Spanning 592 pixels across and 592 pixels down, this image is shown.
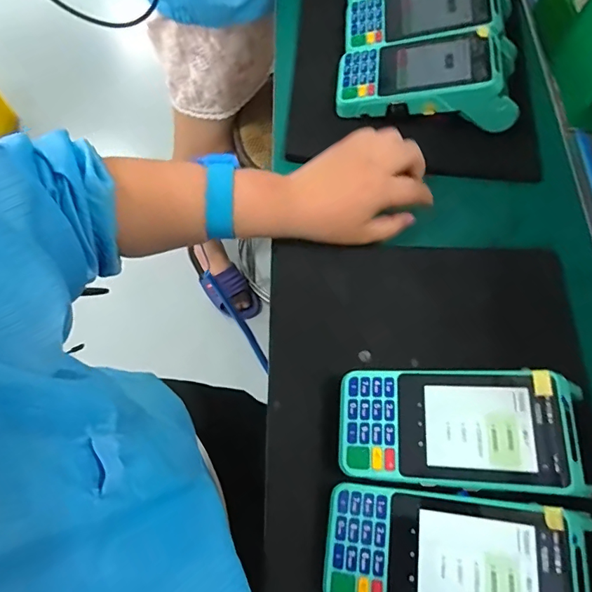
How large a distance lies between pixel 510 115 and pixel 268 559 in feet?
1.431

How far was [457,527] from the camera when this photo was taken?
27.8 cm

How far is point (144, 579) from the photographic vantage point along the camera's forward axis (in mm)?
202

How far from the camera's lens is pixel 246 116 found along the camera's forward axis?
77.6cm

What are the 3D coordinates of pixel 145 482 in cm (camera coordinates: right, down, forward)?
(-7.8, 9.6, 23.1)

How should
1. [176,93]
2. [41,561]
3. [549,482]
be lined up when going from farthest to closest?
1. [176,93]
2. [549,482]
3. [41,561]

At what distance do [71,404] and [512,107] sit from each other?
0.436 metres

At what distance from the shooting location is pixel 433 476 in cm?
29.0

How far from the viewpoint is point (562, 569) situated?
0.839 ft

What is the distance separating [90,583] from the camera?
18.0 centimetres

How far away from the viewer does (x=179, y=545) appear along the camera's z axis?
0.229 meters

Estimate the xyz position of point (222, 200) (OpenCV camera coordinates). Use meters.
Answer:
(-0.058, -0.076, 0.354)

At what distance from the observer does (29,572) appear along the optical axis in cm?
16.0

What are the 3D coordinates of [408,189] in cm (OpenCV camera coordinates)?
(9.2, -8.8, 36.6)

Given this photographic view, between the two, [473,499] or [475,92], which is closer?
[473,499]

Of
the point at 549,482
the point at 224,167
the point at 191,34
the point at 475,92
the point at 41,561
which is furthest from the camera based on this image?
the point at 191,34

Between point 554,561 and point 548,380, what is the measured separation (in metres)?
0.105

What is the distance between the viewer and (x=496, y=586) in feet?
0.855

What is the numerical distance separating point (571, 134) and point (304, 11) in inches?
12.99

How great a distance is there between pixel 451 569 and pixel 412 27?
1.547 ft

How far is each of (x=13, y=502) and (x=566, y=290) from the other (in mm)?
418

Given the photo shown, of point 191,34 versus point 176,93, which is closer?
point 191,34

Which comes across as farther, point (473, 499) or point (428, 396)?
point (428, 396)
